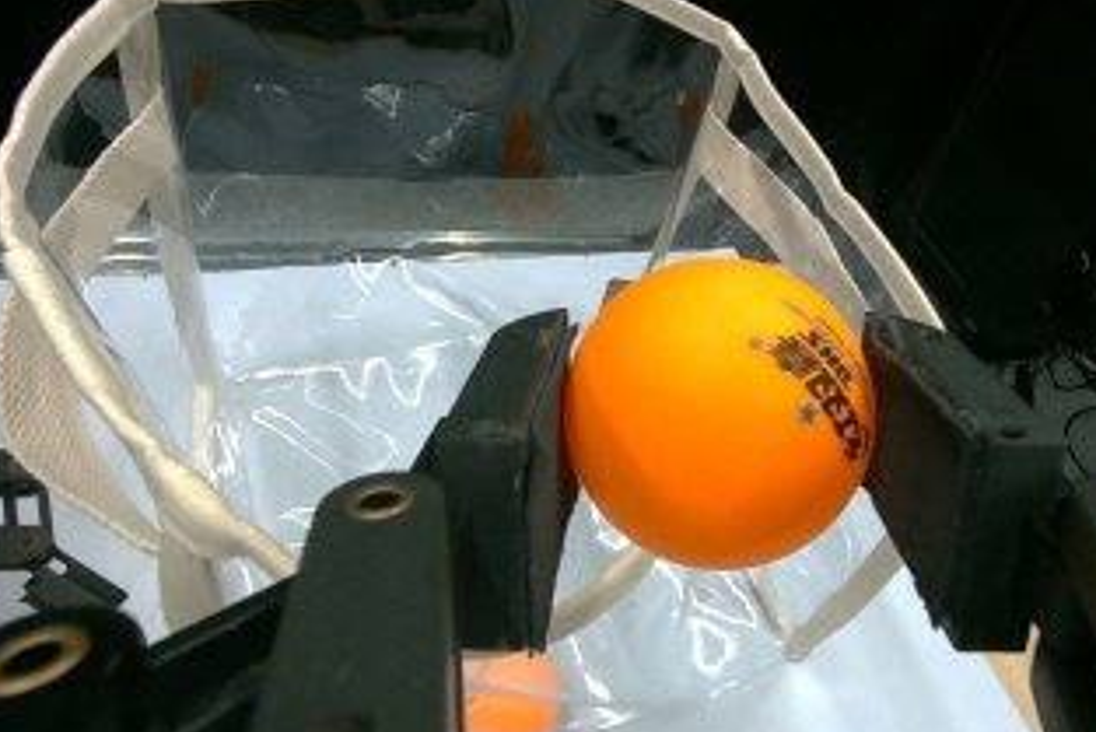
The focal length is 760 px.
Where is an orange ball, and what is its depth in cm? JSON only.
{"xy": [719, 411], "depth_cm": 8.5}
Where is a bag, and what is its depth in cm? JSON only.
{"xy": [351, 155], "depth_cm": 34.4}
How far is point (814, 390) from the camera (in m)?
0.09
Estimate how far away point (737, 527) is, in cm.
8.7
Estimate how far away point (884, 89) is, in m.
1.34
